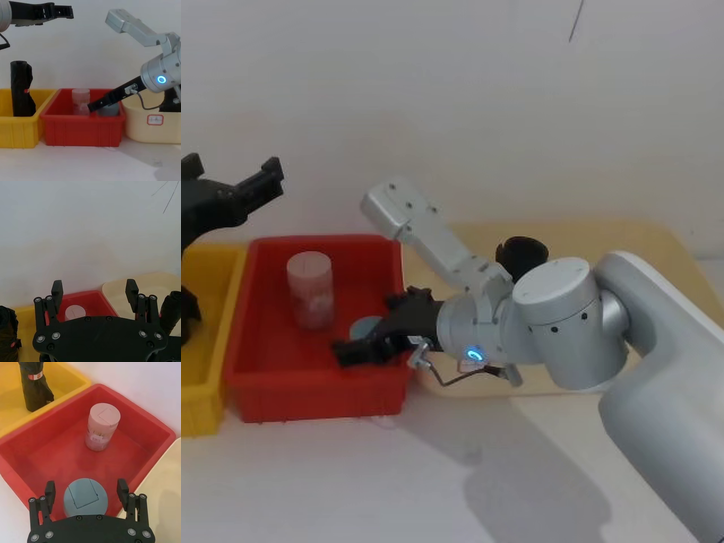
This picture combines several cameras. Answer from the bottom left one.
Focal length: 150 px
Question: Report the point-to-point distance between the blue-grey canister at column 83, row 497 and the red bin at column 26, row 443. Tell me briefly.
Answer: roughly 13.6 cm

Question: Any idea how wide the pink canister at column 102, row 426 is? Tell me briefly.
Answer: 4.5 cm

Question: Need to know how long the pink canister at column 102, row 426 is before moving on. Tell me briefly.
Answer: Roughly 8.7 cm.

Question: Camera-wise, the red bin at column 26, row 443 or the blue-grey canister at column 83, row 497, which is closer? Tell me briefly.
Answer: Looks like the blue-grey canister.

